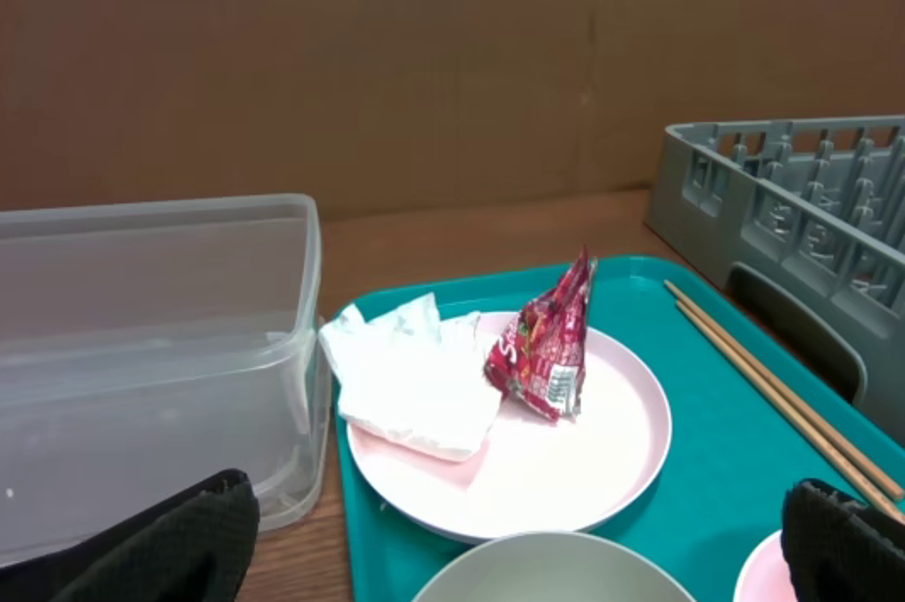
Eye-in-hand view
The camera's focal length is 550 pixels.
So in this shot, is the teal tray at x=703, y=514 right or left of the red-and-white snack wrapper?
[a] right [b] left
a
Pretend the robot grabs the pale plate at x=552, y=475 and brings it to the white napkin at x=406, y=356. Does the gripper carry it left or right in the frame?
[a] right [b] left
b
Hey, if I want the gripper to line up with the teal tray at x=703, y=514, should it head down or up in the picture?
[a] up [b] down
b
Would moving the gripper ahead by 6.5 centimeters carry its fingertips past the pale plate at x=552, y=475?
[a] No [b] Yes
a
